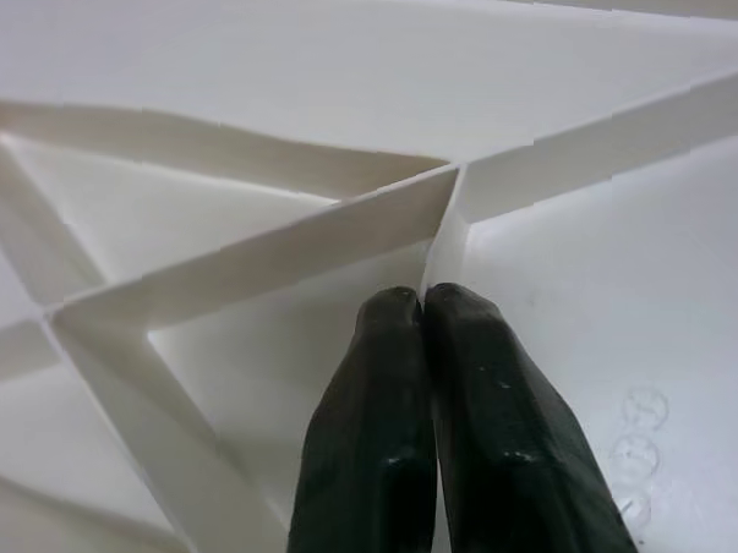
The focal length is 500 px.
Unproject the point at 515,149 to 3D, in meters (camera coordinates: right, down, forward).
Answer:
(0.032, -0.028, 0.108)

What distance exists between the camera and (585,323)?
110mm

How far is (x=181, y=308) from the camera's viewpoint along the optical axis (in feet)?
0.428

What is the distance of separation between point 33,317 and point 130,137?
0.056 metres

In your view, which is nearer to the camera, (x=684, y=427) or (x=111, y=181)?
(x=684, y=427)

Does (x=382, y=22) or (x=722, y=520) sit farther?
(x=382, y=22)

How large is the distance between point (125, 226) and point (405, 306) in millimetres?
96

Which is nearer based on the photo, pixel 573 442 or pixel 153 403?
pixel 573 442

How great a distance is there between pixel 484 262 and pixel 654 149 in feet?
0.150

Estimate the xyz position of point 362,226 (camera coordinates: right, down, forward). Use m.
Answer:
(-0.001, -0.011, 0.115)

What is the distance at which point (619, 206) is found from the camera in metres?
0.114

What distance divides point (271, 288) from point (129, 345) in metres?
0.040

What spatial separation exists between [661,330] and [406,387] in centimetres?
6.9

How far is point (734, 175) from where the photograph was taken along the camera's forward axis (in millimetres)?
110

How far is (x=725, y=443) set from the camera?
0.301ft

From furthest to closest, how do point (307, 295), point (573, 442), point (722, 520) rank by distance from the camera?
point (307, 295) > point (722, 520) > point (573, 442)

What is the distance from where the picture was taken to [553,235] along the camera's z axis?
115 mm

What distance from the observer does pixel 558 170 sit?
0.112 metres

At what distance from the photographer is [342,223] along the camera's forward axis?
0.115 metres

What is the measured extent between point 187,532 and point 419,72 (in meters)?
0.116

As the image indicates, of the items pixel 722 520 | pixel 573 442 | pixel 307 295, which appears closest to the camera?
pixel 573 442

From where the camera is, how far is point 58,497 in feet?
0.415

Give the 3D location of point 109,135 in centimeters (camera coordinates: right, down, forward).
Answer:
(-7.6, -4.2, 14.9)
